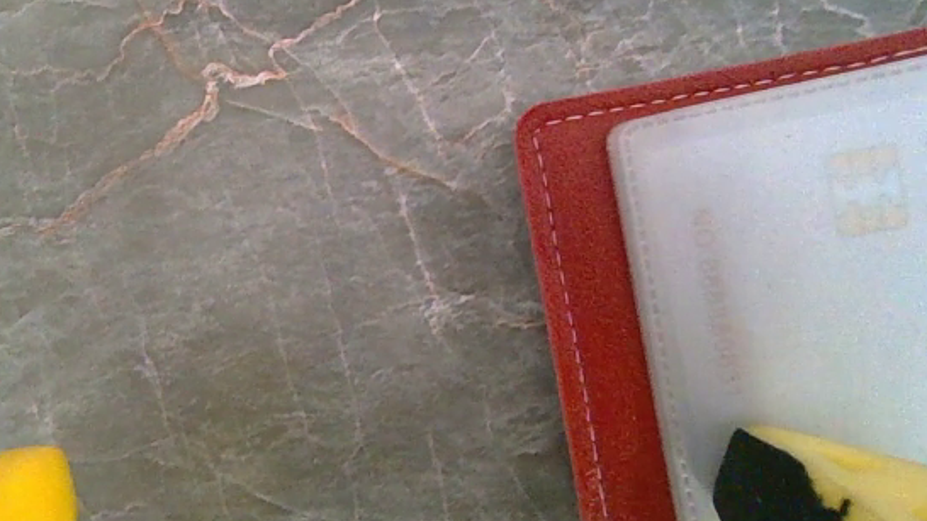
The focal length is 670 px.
To center on the pale page at column 785, row 265, the arm must translate right.
The up/down move of the end effector in its own frame that lines it up with the pale page at column 785, row 265 is 2.5 centimeters up.
The remaining forward travel before the fingers are even with the pale page at column 785, row 265 is 1.2 centimeters.
